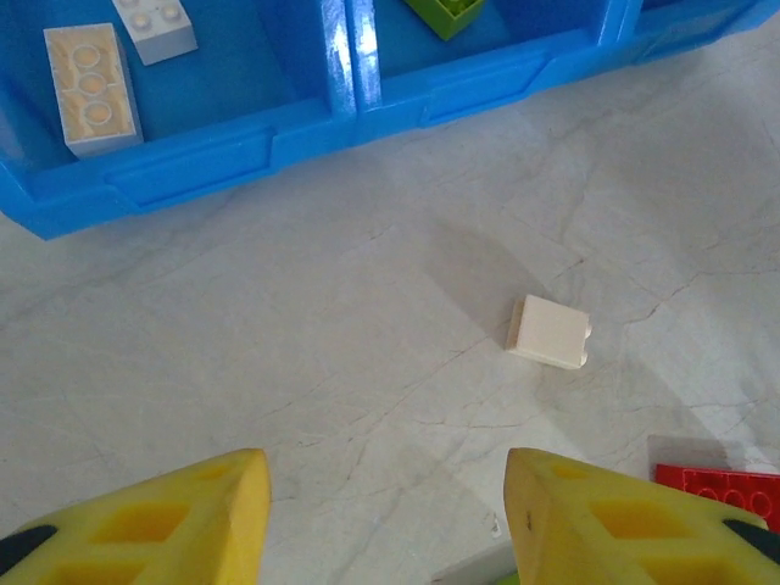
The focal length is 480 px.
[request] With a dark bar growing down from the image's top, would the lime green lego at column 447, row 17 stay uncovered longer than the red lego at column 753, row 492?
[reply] no
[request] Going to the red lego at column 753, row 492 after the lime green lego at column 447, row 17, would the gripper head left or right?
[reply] right
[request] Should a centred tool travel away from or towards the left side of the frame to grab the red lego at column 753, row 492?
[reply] away from
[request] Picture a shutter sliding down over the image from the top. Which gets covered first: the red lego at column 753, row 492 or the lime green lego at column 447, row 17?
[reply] the lime green lego
